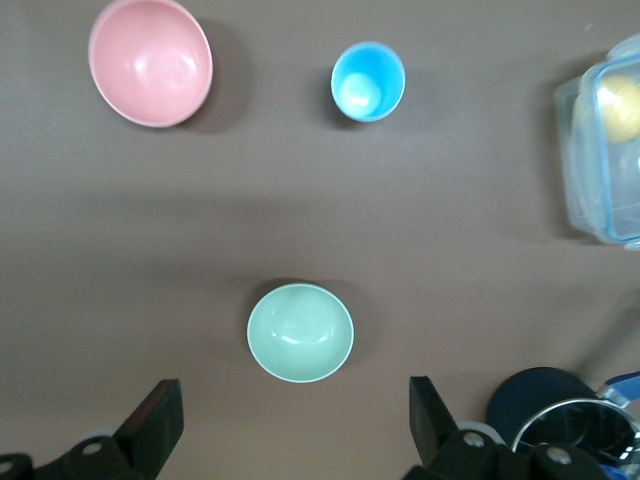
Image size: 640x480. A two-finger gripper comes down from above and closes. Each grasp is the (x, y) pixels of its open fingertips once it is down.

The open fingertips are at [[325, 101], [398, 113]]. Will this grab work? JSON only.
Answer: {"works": true}

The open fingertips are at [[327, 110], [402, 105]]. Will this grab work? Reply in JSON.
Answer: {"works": true}

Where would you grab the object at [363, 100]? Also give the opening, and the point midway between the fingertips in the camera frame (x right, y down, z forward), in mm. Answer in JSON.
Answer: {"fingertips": [[325, 100], [398, 109]], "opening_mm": 88, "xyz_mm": [48, -164, 464]}

